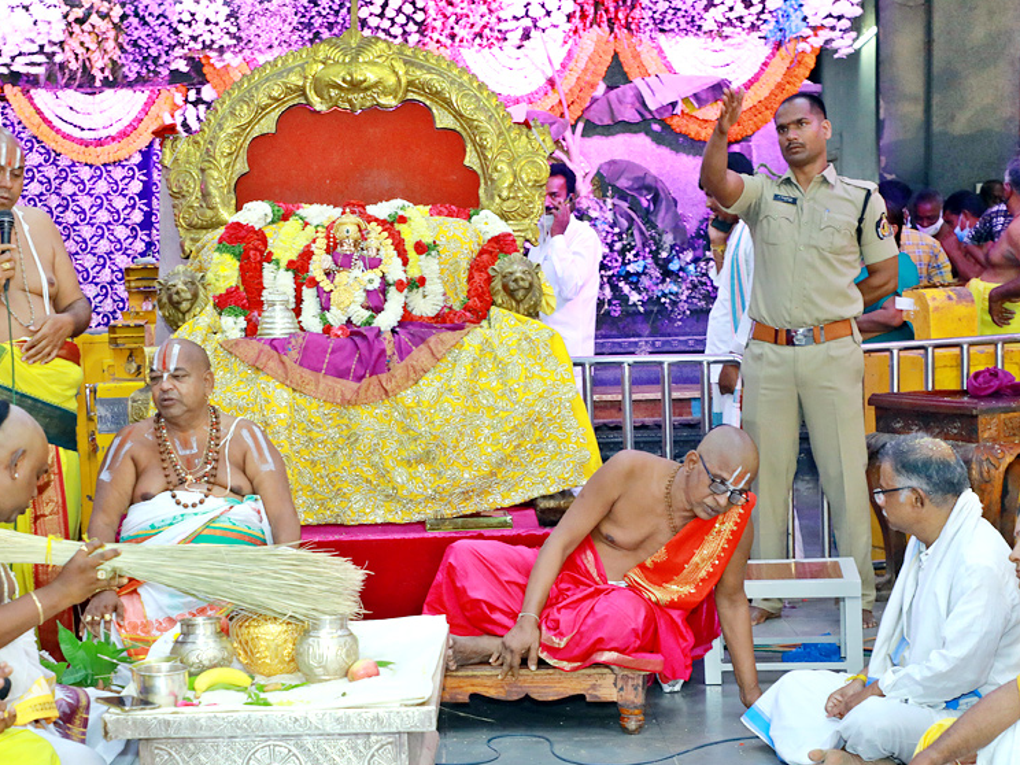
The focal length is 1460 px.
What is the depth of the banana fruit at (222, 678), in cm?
400.0
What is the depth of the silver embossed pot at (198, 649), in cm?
409.8
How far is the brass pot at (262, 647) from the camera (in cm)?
405.5
